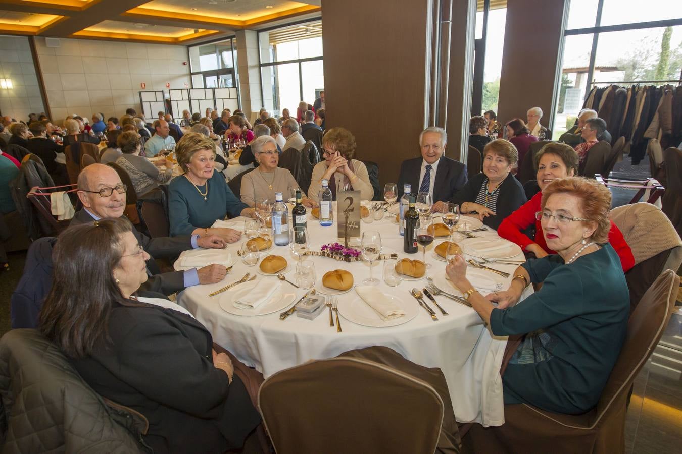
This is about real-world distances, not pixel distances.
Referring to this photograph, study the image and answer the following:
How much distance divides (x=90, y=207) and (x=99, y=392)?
1363 millimetres

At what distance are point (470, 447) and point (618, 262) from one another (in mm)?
1107

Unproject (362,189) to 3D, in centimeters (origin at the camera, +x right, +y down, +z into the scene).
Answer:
(20, -34, 346)

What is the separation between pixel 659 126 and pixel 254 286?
7939 mm

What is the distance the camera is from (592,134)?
18.2 feet

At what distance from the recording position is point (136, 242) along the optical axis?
134cm

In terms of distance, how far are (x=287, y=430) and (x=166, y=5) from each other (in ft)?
38.4

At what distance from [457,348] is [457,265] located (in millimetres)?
349

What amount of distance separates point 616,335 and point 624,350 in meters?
0.06

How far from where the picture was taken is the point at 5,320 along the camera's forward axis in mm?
3225

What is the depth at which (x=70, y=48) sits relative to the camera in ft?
44.3

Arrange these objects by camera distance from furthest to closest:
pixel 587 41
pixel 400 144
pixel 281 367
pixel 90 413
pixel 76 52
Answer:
1. pixel 76 52
2. pixel 587 41
3. pixel 400 144
4. pixel 281 367
5. pixel 90 413

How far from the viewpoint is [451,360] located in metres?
1.60

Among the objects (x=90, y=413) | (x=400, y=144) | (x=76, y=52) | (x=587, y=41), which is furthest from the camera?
(x=76, y=52)

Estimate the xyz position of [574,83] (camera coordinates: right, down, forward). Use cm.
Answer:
(478, -294, 783)

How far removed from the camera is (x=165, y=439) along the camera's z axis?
4.34 feet

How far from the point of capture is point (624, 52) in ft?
23.9

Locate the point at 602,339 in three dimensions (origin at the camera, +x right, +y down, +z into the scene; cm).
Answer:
(98, 42, 143)

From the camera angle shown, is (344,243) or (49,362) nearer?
(49,362)

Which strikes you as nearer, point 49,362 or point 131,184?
point 49,362

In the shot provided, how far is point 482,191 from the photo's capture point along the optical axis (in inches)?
122

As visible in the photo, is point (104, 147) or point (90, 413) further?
point (104, 147)

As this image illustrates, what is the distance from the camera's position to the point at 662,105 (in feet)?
21.4
